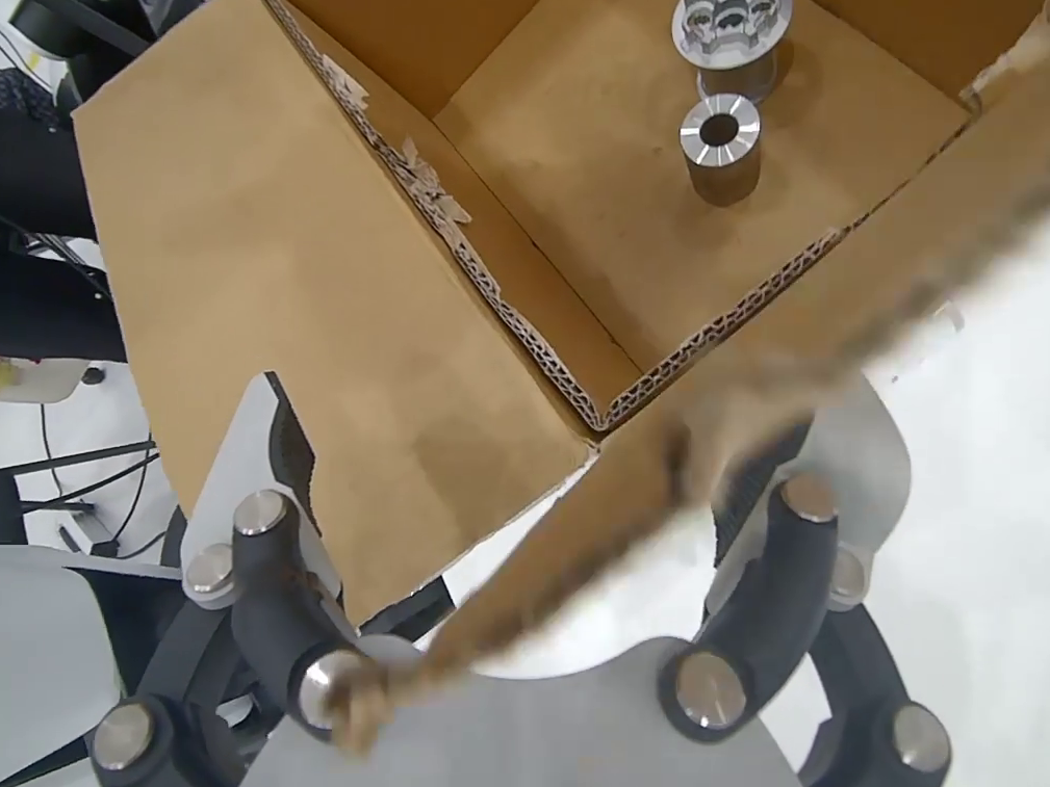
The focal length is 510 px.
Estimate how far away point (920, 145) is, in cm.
25.9
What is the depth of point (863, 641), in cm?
7.5
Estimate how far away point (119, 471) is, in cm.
143.9
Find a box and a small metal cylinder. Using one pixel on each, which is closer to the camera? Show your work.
Box: pixel (397, 177), depth ≈ 18.9 cm
Small metal cylinder: pixel (720, 131), depth ≈ 25.0 cm
Comparison: 18.9 < 25.0
Closer: box
